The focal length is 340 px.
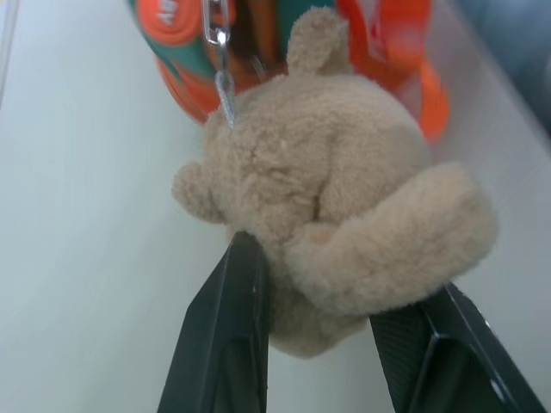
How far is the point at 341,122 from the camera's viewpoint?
0.081 metres

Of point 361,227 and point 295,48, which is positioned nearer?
point 361,227

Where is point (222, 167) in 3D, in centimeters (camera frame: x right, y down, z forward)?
(-1.4, -1.1, 9.0)

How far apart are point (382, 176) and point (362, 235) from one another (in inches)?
0.76

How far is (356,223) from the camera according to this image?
0.210ft

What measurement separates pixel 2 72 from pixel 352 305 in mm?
445

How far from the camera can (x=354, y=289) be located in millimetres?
61

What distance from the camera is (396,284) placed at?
5.9 centimetres

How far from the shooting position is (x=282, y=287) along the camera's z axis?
8.3cm

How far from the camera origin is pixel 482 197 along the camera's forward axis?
0.059 meters

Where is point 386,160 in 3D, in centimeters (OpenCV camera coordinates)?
(2.5, -1.1, 7.6)

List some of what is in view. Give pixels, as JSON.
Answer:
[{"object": "small chain", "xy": [223, 82]}]

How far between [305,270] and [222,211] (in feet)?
0.115

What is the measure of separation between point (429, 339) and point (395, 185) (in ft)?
0.105

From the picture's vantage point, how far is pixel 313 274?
0.068 metres

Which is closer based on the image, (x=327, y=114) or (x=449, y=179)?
(x=449, y=179)

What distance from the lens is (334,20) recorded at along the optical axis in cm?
9.4
